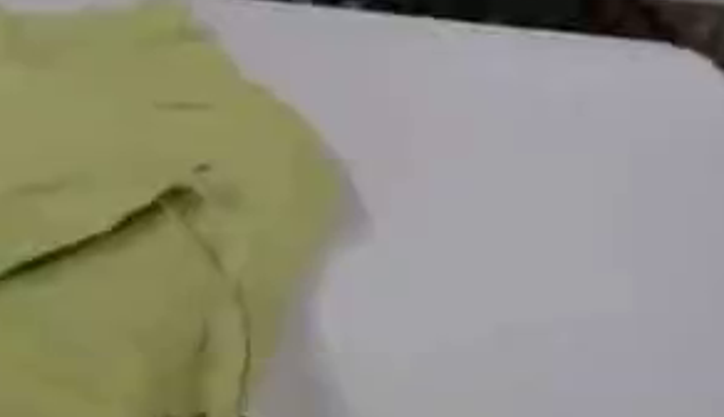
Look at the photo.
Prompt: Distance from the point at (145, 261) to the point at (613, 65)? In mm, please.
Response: 378

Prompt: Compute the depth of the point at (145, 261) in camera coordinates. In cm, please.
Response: 29.8

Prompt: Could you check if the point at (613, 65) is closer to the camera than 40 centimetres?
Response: No

